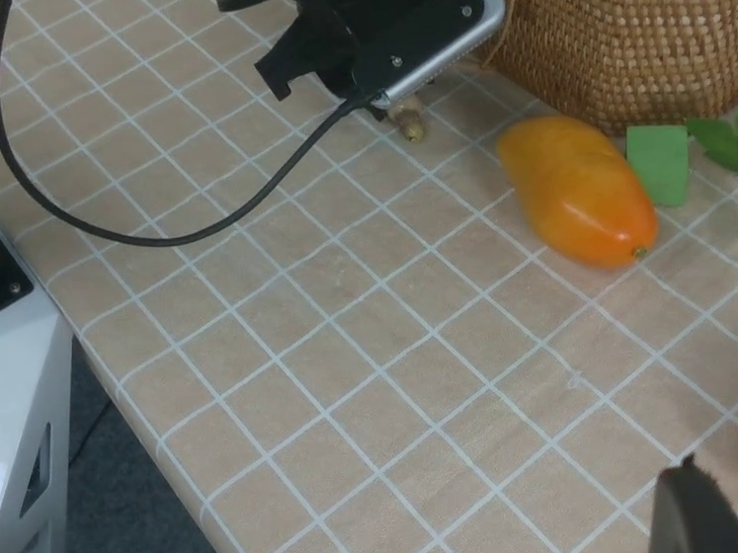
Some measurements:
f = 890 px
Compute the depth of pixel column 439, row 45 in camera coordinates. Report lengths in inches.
18.3
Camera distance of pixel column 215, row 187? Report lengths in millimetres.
604
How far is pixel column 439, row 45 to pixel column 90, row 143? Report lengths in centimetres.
29.6
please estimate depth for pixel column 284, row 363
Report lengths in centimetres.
50.9
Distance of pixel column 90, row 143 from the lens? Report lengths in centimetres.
64.6
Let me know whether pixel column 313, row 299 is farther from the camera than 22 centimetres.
yes
